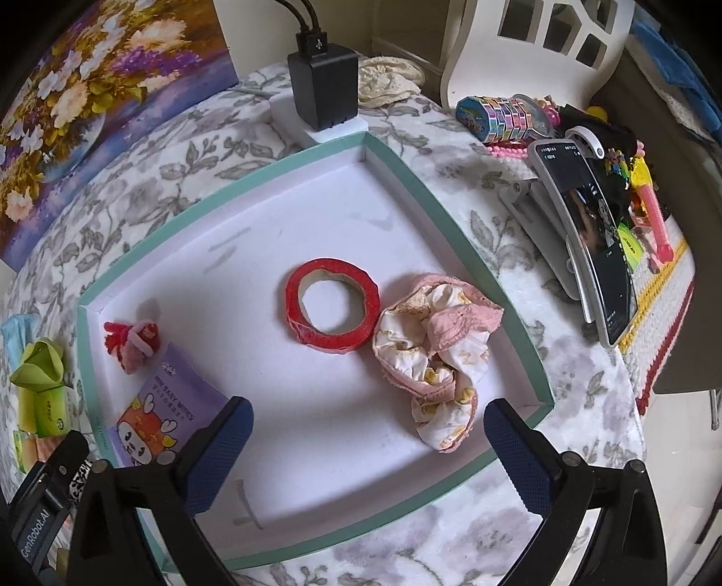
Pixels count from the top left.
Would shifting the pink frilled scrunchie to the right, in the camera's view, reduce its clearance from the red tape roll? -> No
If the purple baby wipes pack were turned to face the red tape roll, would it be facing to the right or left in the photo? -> Right
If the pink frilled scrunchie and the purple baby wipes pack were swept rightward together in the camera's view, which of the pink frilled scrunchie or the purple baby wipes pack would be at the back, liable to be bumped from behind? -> The purple baby wipes pack
